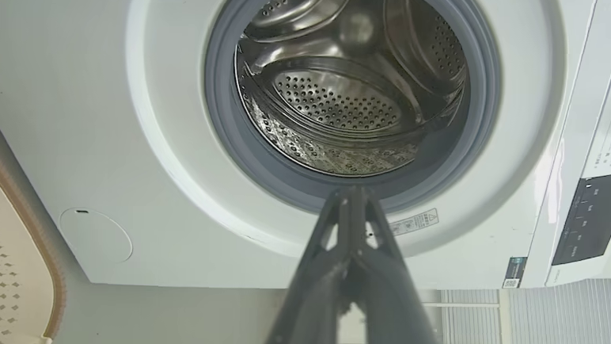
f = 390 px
| the point at (115, 74) depth estimate | 19 in |
| the point at (114, 301) to the point at (24, 64) straight line | 20 in |
| sensor-to-point at (153, 289) distance | 37 in |
| camera depth of the point at (480, 59) | 16 in |
| 3D dist the point at (115, 74) to the point at (153, 289) | 24 in |
| closer one (the point at (24, 64), the point at (114, 301)) | the point at (24, 64) |
